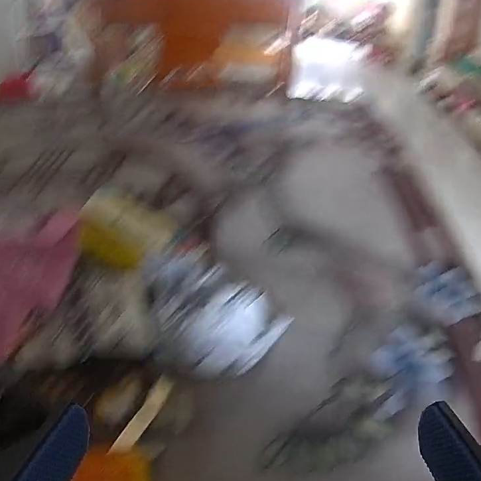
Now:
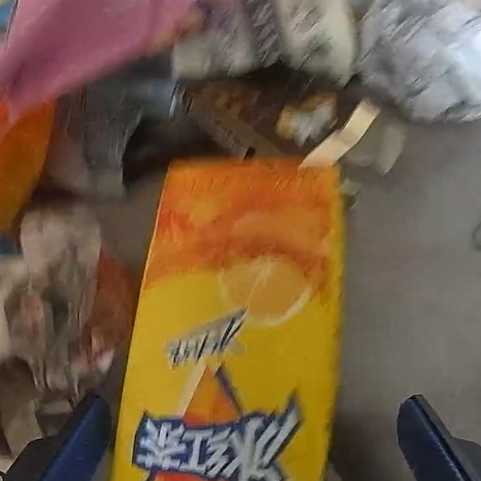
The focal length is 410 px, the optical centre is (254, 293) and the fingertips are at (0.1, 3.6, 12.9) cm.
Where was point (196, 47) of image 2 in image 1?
[33, 344]
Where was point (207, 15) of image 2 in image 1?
[39, 319]
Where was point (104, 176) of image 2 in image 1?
out of view
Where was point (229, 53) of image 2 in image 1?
[58, 347]
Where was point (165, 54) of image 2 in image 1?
[11, 357]
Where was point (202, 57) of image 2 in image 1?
[39, 350]
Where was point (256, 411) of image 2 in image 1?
out of view
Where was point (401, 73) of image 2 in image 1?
[182, 353]
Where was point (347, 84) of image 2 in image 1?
[146, 360]
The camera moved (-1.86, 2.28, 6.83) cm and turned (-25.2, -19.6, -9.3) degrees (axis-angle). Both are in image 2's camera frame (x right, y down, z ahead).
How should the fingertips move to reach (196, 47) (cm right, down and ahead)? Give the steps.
In image 1: (33, 344)
Lens distortion: too large to triangulate
Estimated depth ≈ 14.8 cm
Right of the camera ≈ -2.4 cm
Down from the camera ≈ -10.3 cm
Offset = (right, down, depth) - fingertips = (-2.4, -10.3, 14.8) - (0.1, 3.6, 12.9) = (-2.5, -13.9, 1.9) cm
If I closed now, would that point be between the fingertips? no
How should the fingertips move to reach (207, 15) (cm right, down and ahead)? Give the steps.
In image 1: (39, 319)
Lens distortion: too large to triangulate
Estimated depth ≈ 13.5 cm
Right of the camera ≈ -1.9 cm
Down from the camera ≈ -11.1 cm
Offset = (right, down, depth) - fingertips = (-1.9, -11.1, 13.5) - (0.1, 3.6, 12.9) = (-2.0, -14.7, 0.6) cm
If I closed now, would that point be between the fingertips? no
